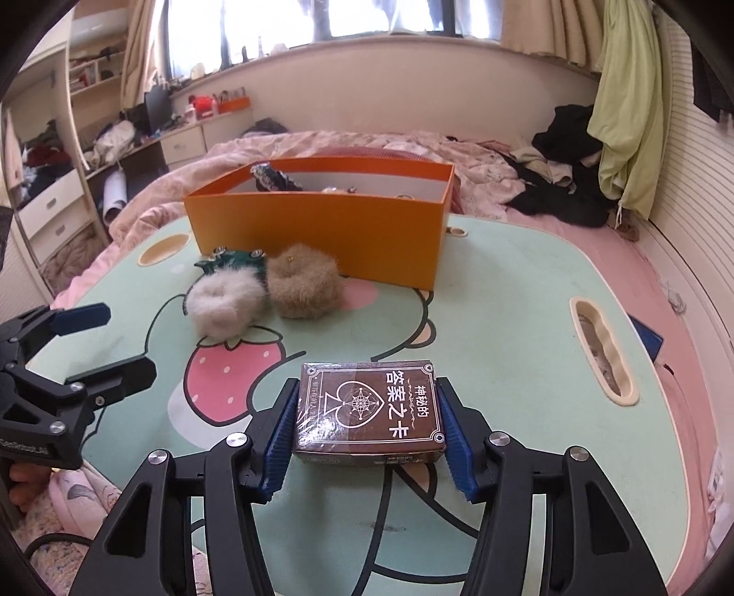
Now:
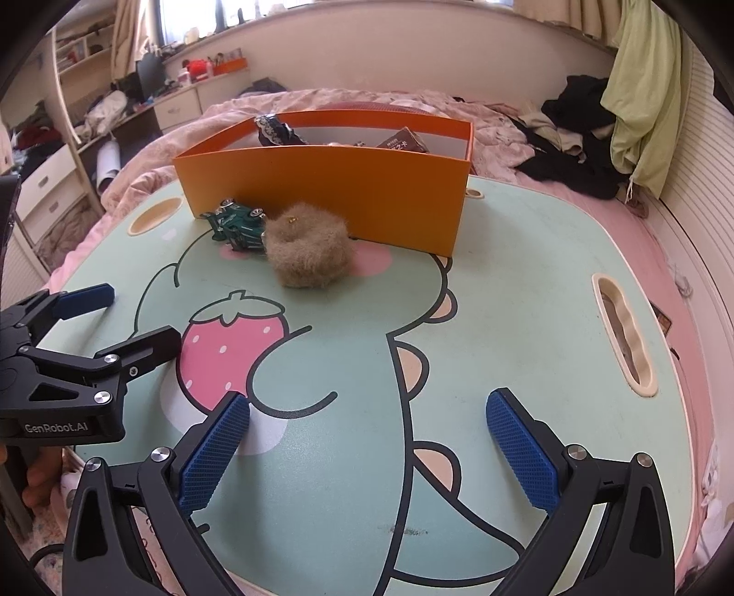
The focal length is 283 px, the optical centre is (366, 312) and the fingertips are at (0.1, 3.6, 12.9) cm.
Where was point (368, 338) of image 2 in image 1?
[355, 361]
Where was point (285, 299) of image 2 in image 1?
[283, 328]
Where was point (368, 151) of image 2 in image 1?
[357, 198]
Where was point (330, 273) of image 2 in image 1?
[321, 305]
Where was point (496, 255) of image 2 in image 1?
[475, 287]
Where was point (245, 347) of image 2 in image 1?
[246, 368]
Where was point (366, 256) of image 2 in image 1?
[355, 291]
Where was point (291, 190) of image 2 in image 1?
[291, 232]
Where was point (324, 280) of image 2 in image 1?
[317, 312]
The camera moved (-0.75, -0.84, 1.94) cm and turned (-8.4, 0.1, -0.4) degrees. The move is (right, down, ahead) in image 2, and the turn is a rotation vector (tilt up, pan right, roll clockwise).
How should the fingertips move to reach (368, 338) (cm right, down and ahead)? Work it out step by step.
Same point in image 1: (355, 361)
Lens distortion: small
Without the rotation = (355, 361) rotated by (8.4, -0.1, 0.4) degrees = (354, 319)
Parallax in y = 319 - 338 = -19 px
Pixels from centre = 319 - 312 = 7 px
Depth = (focal length · move down - pixels from centre · move ahead) / parallax = (283 · (-0.84) - 7 · 1.94) / (-19) = (-237.72 - 13.58) / (-19) = -251.3 / (-19) = 13.2 cm
Right of the camera = (x - centre x) · depth / focal length = (368 - 366) · 13.2 / 283 = 0.1 cm
Down from the camera = (y - centre y) · depth / focal length = (338 - 312) · 13.2 / 283 = 1.2 cm
From the fingertips = (right, down, depth) - fingertips = (0.1, 1.2, 13.2) - (0.1, 3.6, 12.9) = (0.0, -2.4, 0.3) cm
Between the fingers? no
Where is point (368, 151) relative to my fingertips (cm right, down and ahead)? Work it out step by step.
Same point in image 1: (357, 198)
Lens distortion: too large to triangulate
Estimated depth ≈ 13.5 cm
Right of the camera ≈ 0.1 cm
Down from the camera ≈ -8.7 cm
From the fingertips = (right, down, depth) - fingertips = (0.1, -8.7, 13.5) - (0.1, 3.6, 12.9) = (0.0, -12.3, 0.6) cm
Between the fingers? no
